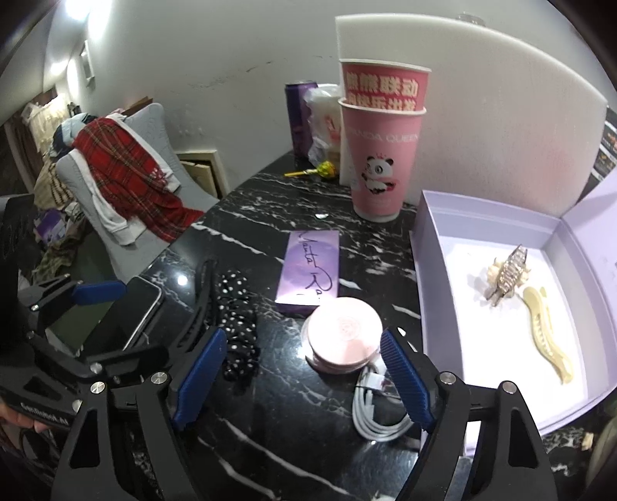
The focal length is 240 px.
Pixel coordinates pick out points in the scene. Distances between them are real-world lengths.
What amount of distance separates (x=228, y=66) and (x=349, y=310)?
0.734 metres

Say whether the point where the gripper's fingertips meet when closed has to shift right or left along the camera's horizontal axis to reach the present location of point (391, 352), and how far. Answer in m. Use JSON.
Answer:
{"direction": "right", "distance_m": 0.039}

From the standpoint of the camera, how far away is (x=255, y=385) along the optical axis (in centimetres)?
15.9

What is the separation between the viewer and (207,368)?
88 millimetres

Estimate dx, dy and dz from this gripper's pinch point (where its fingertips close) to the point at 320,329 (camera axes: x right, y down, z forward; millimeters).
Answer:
(10, 7, 23)

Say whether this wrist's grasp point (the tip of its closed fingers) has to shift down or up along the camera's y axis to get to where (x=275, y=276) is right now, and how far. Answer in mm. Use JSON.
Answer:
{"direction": "up", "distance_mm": 24}

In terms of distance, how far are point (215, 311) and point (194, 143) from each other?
893mm

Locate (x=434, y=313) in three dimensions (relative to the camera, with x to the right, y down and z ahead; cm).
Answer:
(9.8, 3.8, 15.5)

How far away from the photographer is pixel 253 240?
26.7 centimetres

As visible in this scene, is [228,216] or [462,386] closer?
[462,386]

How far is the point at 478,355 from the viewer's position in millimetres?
145

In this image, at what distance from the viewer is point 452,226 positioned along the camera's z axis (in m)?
0.223

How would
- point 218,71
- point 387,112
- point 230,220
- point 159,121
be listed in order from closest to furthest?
point 387,112 < point 230,220 < point 218,71 < point 159,121

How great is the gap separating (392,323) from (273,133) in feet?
2.027

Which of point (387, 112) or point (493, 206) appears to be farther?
point (493, 206)

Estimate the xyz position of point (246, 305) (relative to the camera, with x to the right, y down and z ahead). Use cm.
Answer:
(-4.7, 3.5, 18.8)

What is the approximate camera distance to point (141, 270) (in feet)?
2.048

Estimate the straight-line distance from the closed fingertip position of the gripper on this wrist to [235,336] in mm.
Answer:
62

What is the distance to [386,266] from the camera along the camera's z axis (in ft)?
0.729

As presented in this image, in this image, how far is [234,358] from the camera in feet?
0.493

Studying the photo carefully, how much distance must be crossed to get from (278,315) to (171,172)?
771 millimetres

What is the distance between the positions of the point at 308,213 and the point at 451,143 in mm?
195

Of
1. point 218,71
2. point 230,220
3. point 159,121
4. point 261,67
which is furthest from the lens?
point 159,121

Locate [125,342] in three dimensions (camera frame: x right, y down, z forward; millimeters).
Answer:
(-179, 80, 179)

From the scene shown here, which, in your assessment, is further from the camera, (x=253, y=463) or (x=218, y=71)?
(x=218, y=71)

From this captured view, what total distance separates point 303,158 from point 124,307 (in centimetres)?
36.6

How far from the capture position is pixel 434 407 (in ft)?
0.197
